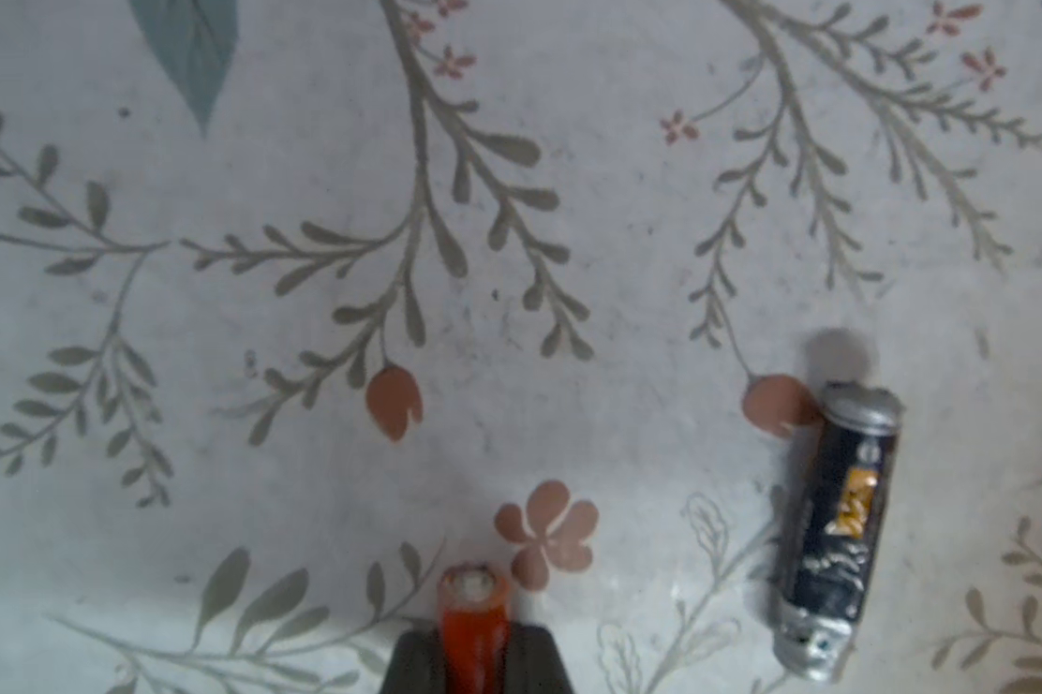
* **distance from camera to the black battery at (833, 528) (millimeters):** 89
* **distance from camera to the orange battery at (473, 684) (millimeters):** 90
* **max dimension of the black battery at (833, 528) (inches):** 1.7
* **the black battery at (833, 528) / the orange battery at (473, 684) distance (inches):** 2.2
